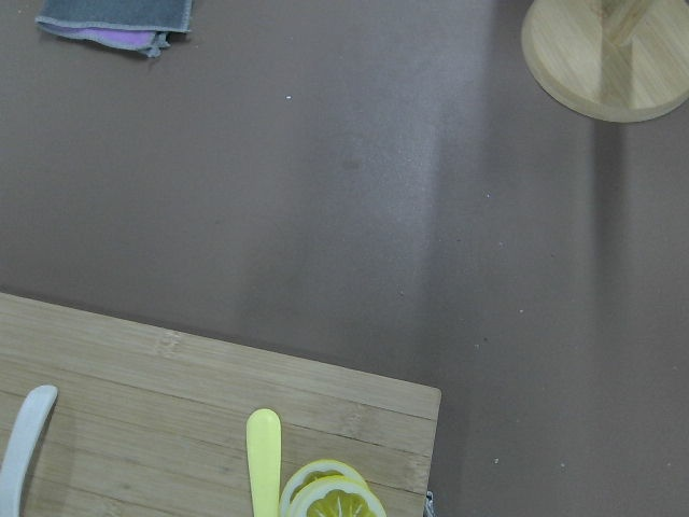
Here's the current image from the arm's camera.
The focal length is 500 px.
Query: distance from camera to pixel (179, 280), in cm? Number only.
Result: 37.0
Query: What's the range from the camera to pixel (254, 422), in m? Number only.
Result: 0.315
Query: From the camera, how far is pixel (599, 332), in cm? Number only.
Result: 35.1
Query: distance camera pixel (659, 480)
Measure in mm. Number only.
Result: 321
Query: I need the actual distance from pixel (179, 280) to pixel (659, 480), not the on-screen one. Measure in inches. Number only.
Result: 14.0
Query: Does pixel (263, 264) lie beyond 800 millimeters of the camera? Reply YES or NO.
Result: NO
